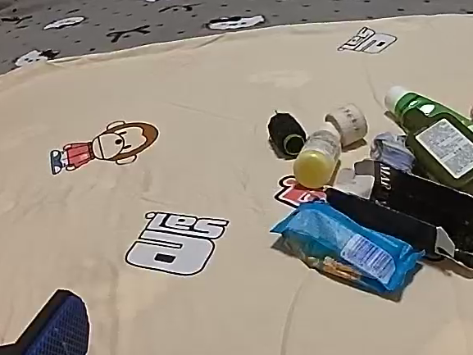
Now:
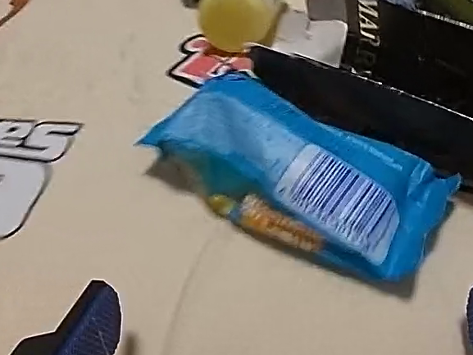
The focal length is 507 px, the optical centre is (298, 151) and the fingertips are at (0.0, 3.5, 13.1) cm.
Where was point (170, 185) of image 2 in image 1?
[285, 253]
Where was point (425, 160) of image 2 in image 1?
[409, 243]
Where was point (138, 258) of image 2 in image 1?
[271, 286]
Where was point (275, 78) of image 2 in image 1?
[338, 203]
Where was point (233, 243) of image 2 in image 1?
[317, 278]
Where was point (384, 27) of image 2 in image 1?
[393, 180]
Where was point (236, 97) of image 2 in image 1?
[322, 211]
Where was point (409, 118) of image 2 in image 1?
[401, 224]
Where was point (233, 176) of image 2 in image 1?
[320, 248]
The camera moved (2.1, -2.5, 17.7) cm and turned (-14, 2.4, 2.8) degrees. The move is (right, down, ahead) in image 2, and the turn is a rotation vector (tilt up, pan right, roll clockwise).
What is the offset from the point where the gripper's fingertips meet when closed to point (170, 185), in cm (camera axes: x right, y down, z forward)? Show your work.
Match in image 1: (285, 253)
Lens distortion: small
Without the rotation = (285, 253) rotated by (14, -2.4, -2.8) degrees = (266, 129)
Shift in x = 266 − 170 = 96 px
Pixels from centre = 266 − 298 = -32 px
Depth = (focal length × move right − pixels from centre × move ahead) ÷ shift = (507 × 2.1 − (-32) × 17.7) ÷ 96 = (1064.7 − (-566.4)) ÷ 96 = 1631.1 ÷ 96 = 17.0 cm
Right of the camera = (x − centre x) × depth ÷ focal length = (170 − 298) × 17.0 ÷ 507 = -4.3 cm
Down from the camera = (y − centre y) × depth ÷ focal length = (185 − 151) × 17.0 ÷ 507 = 1.1 cm
Offset = (right, down, depth) − fingertips = (-4.3, 1.1, 17.0) − (0.0, 3.5, 13.1) = (-4.3, -2.4, 3.9) cm
Would the fingertips close on that exact spot? no
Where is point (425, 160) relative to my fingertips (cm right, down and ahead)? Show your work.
Match in image 1: (409, 243)
Lens distortion: too large to triangulate
Depth ≈ 14.8 cm
Right of the camera = (x − centre x) × depth ÷ focal length = (425 − 298) × 14.8 ÷ 507 = 3.7 cm
Down from the camera = (y − centre y) × depth ÷ focal length = (160 − 151) × 14.8 ÷ 507 = 0.3 cm
Offset = (right, down, depth) − fingertips = (3.7, 0.3, 14.8) − (0.0, 3.5, 13.1) = (3.7, -3.2, 1.7) cm
Would the fingertips close on that exact spot? no
